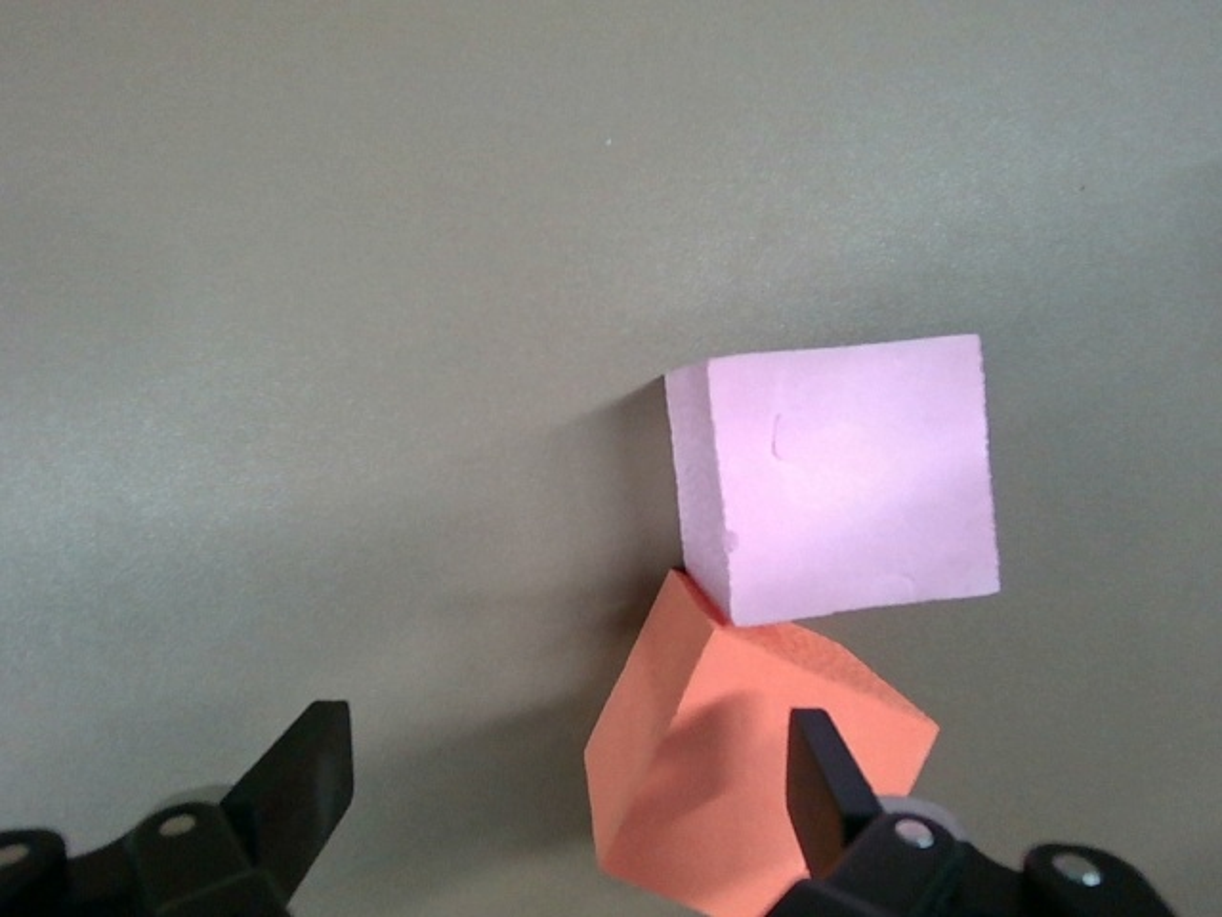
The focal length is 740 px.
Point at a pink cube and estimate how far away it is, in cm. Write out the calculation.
Location: (833, 467)
Edges: (821, 350), (847, 609)
Size in pixels = sqrt((847 - 821)^2 + (609 - 350)^2) = 260 px
True size: about 5.8 cm
Depth = focal length * true size / size in pixels = 740 * 5.8 / 260 = 16.5 cm
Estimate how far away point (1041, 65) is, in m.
0.221
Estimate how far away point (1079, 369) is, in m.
0.228
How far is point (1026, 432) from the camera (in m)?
0.228
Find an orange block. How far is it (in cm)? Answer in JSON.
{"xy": [684, 753], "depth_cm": 16.3}
